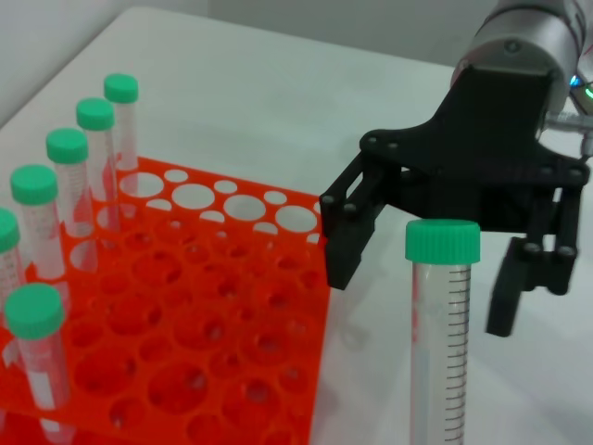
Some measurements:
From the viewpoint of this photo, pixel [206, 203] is 474 millimeters away.
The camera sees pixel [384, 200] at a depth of 279 millimeters.
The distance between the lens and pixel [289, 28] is 1030 millimeters.
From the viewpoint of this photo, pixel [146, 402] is 276 millimeters away.
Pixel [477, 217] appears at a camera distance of 257 millimeters.
